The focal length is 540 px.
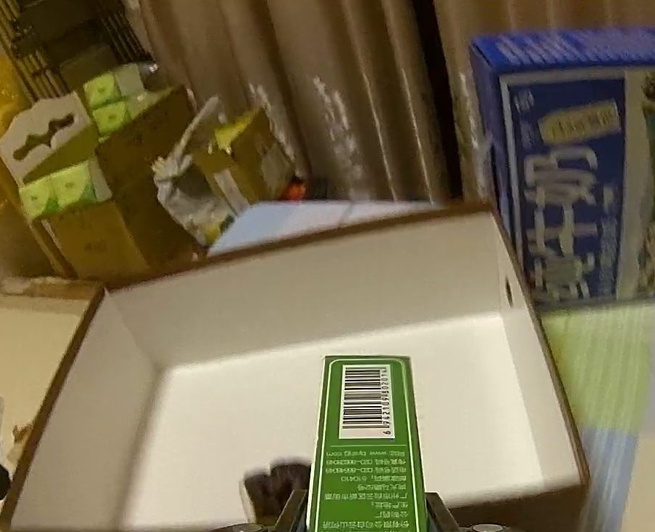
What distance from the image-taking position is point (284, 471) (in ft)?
1.159

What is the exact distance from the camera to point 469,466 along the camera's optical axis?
1.157 feet

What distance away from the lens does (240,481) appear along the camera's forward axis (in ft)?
1.292

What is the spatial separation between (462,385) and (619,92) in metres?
0.255

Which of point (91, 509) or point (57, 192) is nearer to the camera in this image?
point (91, 509)

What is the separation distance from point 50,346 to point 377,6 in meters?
1.203

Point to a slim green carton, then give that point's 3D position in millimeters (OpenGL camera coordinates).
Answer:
(366, 490), at (9, -51, -116)

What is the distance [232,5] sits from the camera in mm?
1552

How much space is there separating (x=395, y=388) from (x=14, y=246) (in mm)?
1760

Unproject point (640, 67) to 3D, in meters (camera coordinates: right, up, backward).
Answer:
(0.205, 0.146, -0.310)

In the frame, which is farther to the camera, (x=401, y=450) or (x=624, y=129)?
(x=624, y=129)

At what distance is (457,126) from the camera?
4.894 ft

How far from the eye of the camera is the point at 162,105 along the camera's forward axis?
4.294 ft

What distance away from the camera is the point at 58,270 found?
1412 mm

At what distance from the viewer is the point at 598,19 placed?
1160 mm

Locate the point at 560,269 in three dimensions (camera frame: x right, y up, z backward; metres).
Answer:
(0.190, 0.002, -0.420)

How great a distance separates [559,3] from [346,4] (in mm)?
558

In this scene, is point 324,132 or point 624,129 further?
point 324,132
